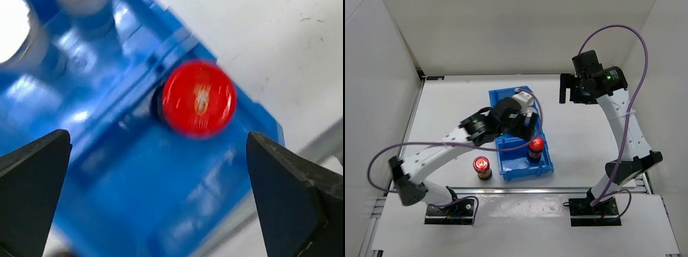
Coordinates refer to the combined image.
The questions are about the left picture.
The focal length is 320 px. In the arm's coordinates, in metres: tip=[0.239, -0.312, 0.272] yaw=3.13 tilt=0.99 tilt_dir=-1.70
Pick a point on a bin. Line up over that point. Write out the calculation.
Bin: at (133, 212)
Going straight down, the gripper lands at: (130, 133)
Gap right in the picture ≈ 0.004 m
Gap up in the picture ≈ -0.099 m
Picture right, in the arm's axes = (cos(yaw), sin(yaw)) = (cos(3.13), sin(3.13)) = (-1.000, 0.012)
Picture up, in the arm's axes = (-sin(yaw), cos(yaw)) = (-0.012, -1.000)
Move = gap right × picture right + gap up × picture up = 0.004 × (-1.000, 0.012) + (-0.099) × (-0.012, -1.000) = (-0.003, 0.099) m
Target = tip + move = (0.239, -0.312) + (-0.003, 0.099) = (0.236, -0.213) m
Length of the move = √((-0.003)² + 0.099²) = 0.099 m
Lined up before the move (within 0.02 m)? 0.099 ≥ 0.02, so no
